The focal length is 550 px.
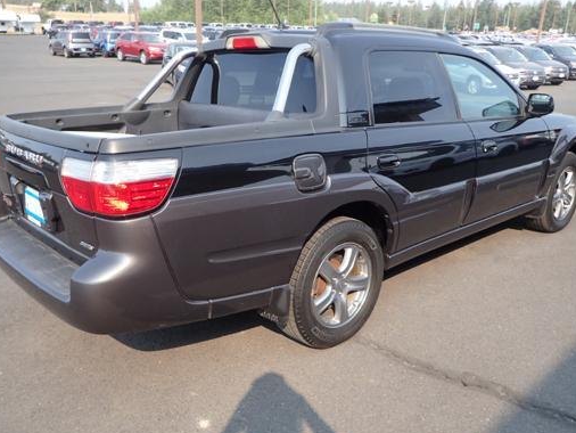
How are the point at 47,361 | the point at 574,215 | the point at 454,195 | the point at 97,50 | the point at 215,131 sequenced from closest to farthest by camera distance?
the point at 215,131, the point at 47,361, the point at 454,195, the point at 574,215, the point at 97,50

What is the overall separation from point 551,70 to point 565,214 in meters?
20.2

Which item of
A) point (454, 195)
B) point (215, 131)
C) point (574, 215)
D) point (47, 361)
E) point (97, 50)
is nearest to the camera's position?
point (215, 131)

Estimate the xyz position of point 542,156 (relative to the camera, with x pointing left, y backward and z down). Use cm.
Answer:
(-225, -492, -53)

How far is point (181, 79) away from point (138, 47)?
30.2m

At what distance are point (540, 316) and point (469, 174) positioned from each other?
1107 millimetres

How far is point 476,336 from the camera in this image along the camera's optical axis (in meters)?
3.54

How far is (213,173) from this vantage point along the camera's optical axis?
2.62 m

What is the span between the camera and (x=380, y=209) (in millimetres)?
3460

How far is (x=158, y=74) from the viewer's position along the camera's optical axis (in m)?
4.35

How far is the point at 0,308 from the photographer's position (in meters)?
3.85

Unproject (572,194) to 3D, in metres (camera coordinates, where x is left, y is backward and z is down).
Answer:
(-2.92, -5.70, -0.23)

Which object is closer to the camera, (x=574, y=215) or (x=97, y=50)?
(x=574, y=215)

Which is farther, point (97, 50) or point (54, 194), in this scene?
point (97, 50)

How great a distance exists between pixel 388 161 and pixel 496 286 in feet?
5.27

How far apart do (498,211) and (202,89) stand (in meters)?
2.62

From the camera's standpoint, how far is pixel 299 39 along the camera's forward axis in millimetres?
3340

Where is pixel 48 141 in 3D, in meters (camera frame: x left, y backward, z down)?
(1.21, -2.77, -0.38)

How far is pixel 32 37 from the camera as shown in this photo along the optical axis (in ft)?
256

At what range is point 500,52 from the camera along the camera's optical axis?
21995 mm

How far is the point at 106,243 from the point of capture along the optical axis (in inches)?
98.9

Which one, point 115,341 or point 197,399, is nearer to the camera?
point 197,399

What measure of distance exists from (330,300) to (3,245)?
200 cm
